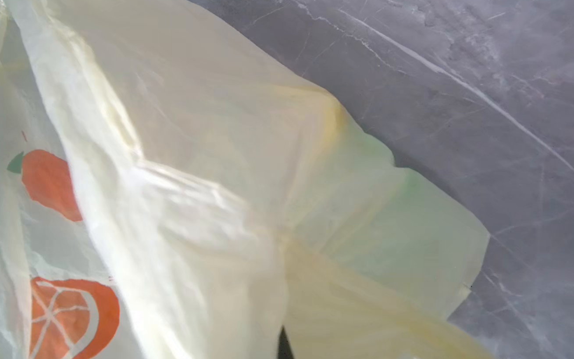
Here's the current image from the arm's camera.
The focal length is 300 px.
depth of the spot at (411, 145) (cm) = 27
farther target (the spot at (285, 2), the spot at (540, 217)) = spot at (285, 2)
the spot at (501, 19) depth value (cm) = 27
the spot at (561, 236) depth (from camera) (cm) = 23
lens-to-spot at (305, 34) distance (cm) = 32
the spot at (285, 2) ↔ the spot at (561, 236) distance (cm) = 32
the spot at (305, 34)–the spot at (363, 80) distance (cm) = 9
